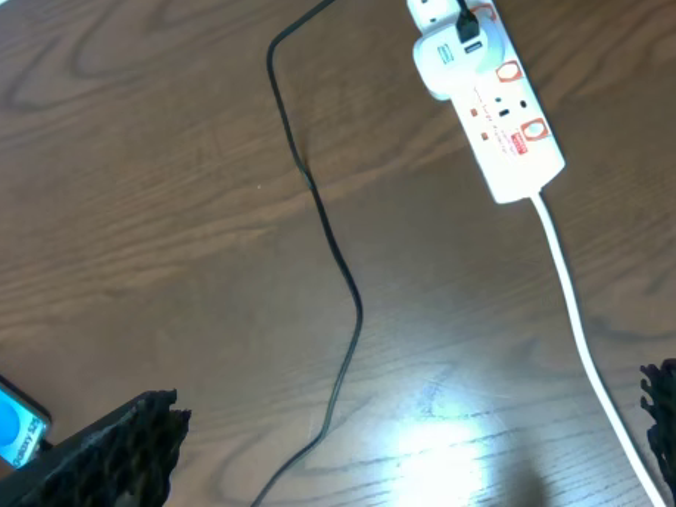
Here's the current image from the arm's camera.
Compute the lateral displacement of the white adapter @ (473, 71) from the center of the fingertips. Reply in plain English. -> 5.9 cm to the right to line up with the white adapter @ (473, 71).
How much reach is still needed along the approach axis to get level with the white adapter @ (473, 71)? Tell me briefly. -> About 32.3 cm along the axis.
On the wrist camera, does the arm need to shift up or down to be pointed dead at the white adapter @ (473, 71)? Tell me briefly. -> Up, in the image.
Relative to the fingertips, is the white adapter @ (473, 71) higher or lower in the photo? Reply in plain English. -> The white adapter @ (473, 71) is higher in the photo.
